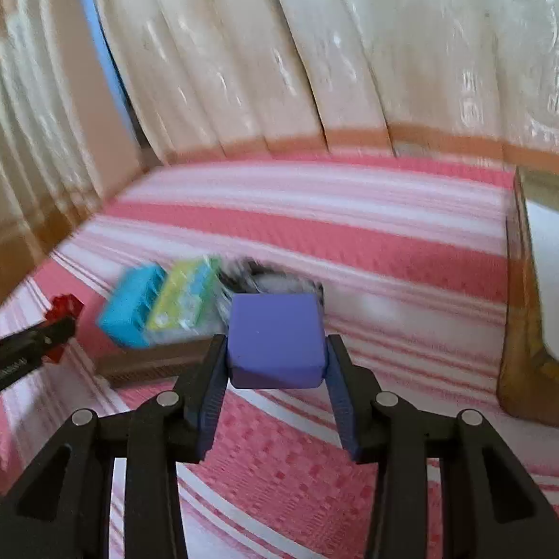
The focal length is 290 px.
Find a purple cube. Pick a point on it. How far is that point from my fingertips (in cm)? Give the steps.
Where the fingertips would meet: at (276, 347), depth ≈ 12.9 cm
Purple cube: at (275, 331), depth ≈ 11.7 cm
Ahead = object depth - fingertip depth = 11.7 - 12.9 = -1.2 cm
Right of the fingertips ≈ -0.1 cm
Down from the fingertips ≈ -1.0 cm
Straight-line distance = √(ahead² + right² + down²) = √((-1.2)² + (-0.1)² + (-1.0)²) = 1.6 cm
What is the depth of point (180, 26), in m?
0.325
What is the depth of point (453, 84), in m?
0.242
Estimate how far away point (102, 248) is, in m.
0.365
